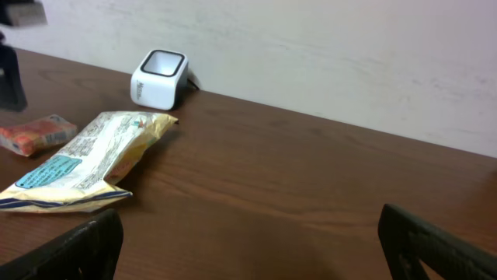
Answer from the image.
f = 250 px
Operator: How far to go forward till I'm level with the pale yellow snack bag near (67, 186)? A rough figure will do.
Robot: Along the gripper's pointing direction, the pale yellow snack bag lies ahead of the fingertips by 13 cm.
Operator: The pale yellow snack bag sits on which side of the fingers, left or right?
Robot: To center on the pale yellow snack bag, the arm must translate left.
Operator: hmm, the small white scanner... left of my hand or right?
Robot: With respect to the fingers, the small white scanner is located on the left.
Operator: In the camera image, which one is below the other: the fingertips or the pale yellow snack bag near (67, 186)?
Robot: The fingertips appear below the pale yellow snack bag near (67, 186) in the camera image.
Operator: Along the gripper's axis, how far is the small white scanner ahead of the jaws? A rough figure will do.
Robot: The axial distance from the jaws to the small white scanner is 41 cm.
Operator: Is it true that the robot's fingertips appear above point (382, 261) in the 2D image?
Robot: Yes.
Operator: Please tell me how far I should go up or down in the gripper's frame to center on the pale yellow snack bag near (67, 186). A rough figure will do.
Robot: For the arm to point straight at the pale yellow snack bag near (67, 186), its up/down shift in the tool frame is 7 cm down.
